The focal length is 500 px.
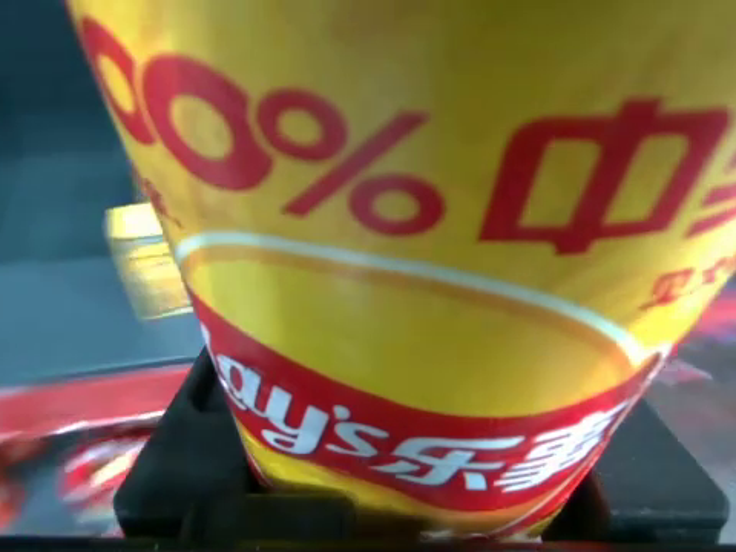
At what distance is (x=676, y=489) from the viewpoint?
0.08m

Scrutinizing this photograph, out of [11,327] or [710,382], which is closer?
[11,327]

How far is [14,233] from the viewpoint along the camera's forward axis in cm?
46.2

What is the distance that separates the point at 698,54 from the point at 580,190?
0.01m

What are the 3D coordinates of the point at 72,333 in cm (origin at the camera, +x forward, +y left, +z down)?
(40.6, 24.2, 4.7)

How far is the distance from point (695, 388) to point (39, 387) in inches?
25.59

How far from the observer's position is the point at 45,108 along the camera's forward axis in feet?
1.64

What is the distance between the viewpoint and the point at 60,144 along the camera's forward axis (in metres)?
0.53

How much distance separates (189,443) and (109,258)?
0.43 metres

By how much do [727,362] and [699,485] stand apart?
1.942 ft

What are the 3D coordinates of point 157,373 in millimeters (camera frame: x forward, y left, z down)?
(397, 168, 77)

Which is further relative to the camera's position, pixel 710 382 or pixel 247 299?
pixel 710 382

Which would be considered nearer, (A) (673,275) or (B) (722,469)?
(A) (673,275)

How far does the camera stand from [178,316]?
1.395ft

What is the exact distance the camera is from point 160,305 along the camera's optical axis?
41.2 centimetres

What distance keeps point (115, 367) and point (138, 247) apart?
0.351 ft

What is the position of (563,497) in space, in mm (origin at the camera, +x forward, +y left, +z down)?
(74, -28, 32)

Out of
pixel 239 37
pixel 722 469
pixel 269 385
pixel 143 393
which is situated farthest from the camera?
pixel 722 469

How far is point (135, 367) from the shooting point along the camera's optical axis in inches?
15.56

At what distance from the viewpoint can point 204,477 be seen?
0.08 m

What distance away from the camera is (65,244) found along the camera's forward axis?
0.46 meters

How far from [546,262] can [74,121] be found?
59.6 cm

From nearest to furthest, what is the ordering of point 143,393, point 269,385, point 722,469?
point 269,385 < point 143,393 < point 722,469
